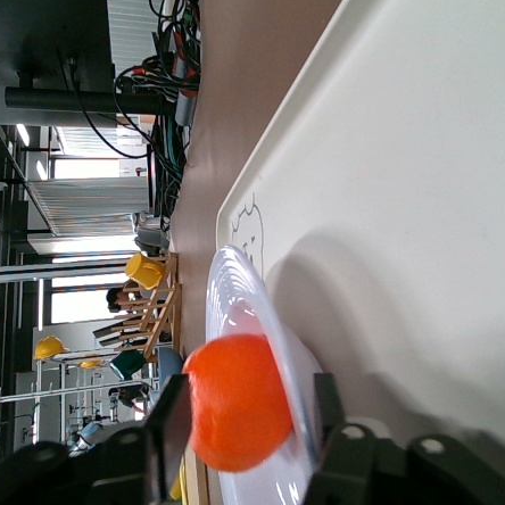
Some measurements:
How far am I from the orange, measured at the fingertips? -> 5.2 centimetres
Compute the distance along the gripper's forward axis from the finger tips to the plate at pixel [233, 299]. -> 12.1 centimetres
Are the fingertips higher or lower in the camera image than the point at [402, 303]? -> Lower
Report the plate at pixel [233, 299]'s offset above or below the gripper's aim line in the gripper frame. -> Up: 0.4 centimetres
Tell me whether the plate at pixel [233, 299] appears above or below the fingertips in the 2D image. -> Above
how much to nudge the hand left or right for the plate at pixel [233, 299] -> Left: 1.8 centimetres
